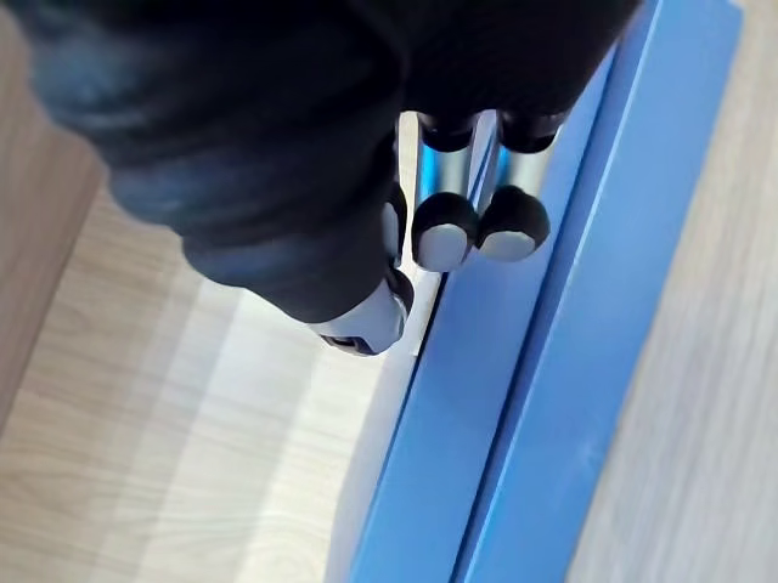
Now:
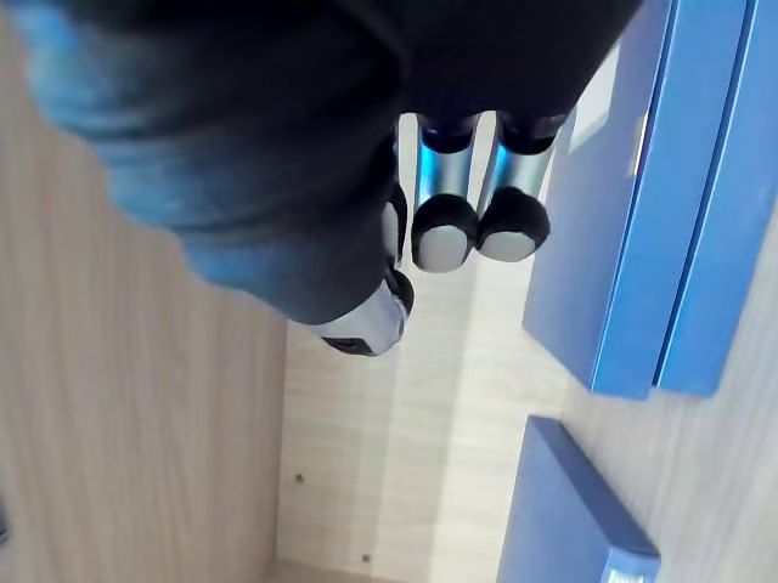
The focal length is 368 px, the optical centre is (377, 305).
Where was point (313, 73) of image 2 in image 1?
on the gripper
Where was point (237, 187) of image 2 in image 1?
on the gripper
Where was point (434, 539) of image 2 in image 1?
out of view
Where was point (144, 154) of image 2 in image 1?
on the gripper
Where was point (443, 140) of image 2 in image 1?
on the gripper
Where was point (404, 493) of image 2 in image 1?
out of view
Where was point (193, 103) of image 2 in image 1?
on the gripper
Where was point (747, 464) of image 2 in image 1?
out of view
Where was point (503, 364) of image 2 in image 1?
[314, 539]
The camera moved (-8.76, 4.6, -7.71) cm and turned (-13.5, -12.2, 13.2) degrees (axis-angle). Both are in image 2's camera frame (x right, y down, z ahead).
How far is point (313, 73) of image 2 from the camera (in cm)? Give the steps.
In image 1: it moves with the camera, so can't triangulate
Depth: about 4.4 cm
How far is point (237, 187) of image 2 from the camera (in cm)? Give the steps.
In image 1: it moves with the camera, so can't triangulate
Depth: about 4.9 cm
